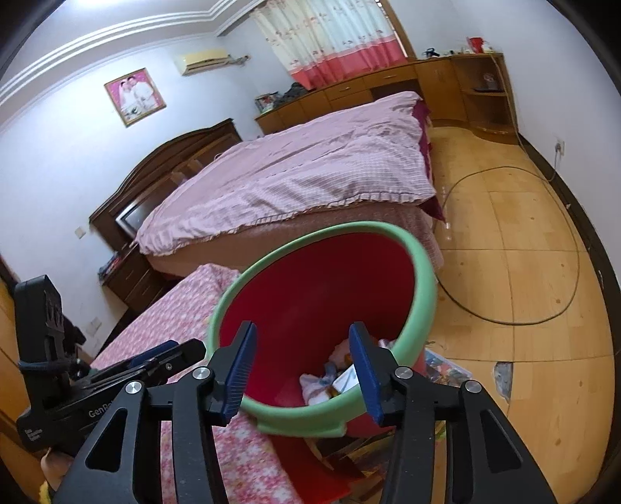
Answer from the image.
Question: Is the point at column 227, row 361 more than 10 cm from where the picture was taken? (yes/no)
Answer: no

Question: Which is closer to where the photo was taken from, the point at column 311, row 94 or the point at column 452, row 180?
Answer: the point at column 452, row 180

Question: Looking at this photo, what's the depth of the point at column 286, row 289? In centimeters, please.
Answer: 34.4 cm

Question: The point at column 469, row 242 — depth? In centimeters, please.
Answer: 87.2 cm

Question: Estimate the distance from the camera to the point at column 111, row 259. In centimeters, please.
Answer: 155.2 cm

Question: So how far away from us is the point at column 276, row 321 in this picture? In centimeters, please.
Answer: 34.6 cm

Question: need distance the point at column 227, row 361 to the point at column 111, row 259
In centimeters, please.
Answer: 219.5 cm

